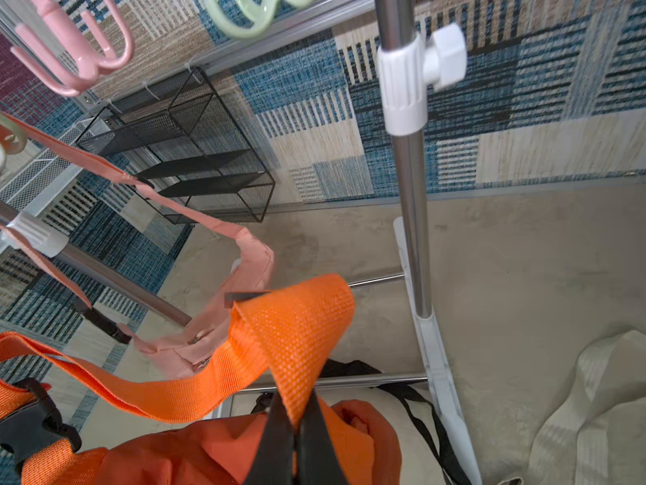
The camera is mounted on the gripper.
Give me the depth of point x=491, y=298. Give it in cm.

I'd estimate 46.8 centimeters.

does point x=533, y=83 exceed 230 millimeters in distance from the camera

Yes.

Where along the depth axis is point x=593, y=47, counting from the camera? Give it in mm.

It's about 404 millimeters away.

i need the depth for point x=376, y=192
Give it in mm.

It's 691 millimeters away.

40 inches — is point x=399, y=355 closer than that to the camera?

Yes.

